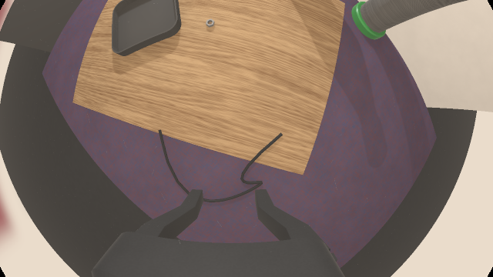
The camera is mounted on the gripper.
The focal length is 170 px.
Say whether I should move up or down, in my camera's view, to point at the nut.
up
How far must the fingertips go to be at the tray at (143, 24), in centimeters?
approx. 32.9 cm
I'm aiming for pixel (148, 105): left or right from here?
left
In the direction the fingers point, how far is the nut ahead of the jaws, in centimeters?
approx. 14.2 cm
Which horizontal and vertical shift centers the end effector on pixel (196, 85), in centimeters?
5.9 cm to the left, 11.2 cm up
